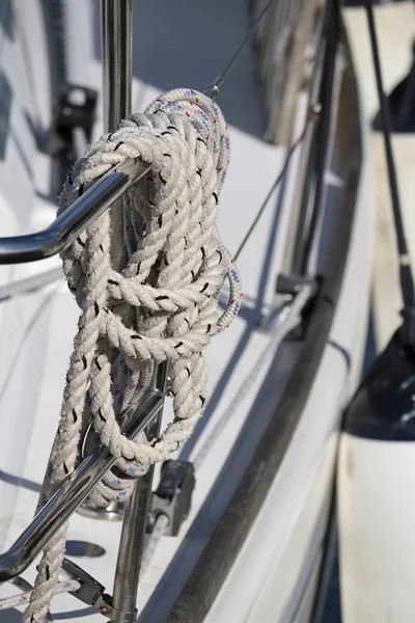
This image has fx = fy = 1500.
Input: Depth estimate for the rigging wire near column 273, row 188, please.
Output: 2.38 m
